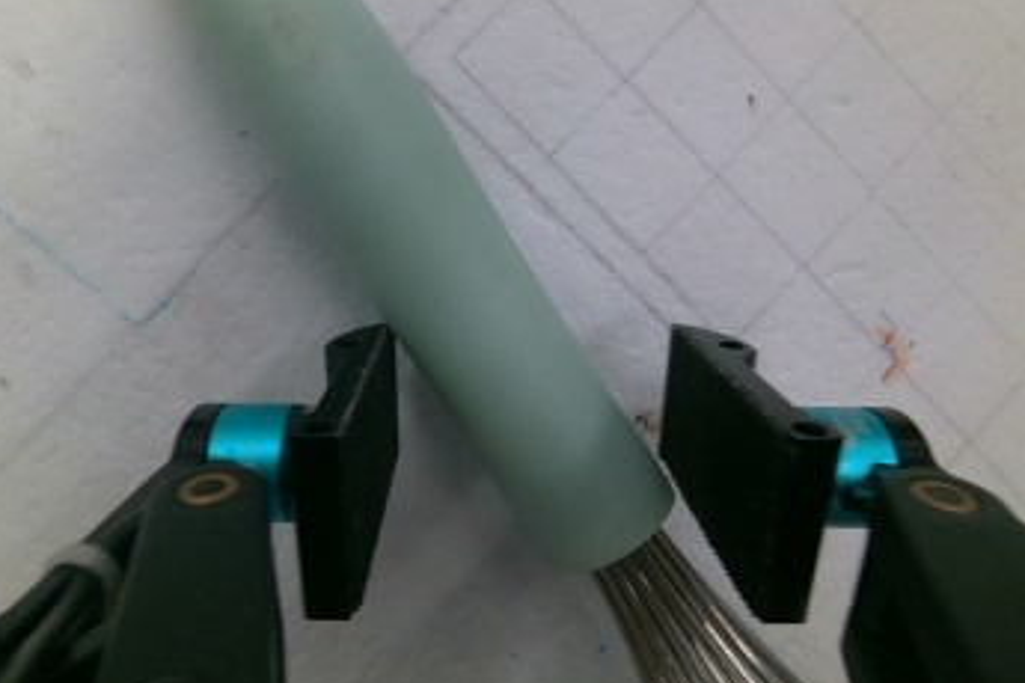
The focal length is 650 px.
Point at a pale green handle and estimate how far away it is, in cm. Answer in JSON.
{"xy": [369, 158], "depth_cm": 9.4}
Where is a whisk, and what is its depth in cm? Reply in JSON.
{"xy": [702, 660], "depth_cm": 9.1}
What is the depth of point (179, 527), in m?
0.060
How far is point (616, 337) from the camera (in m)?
0.112
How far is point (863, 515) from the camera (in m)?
0.070
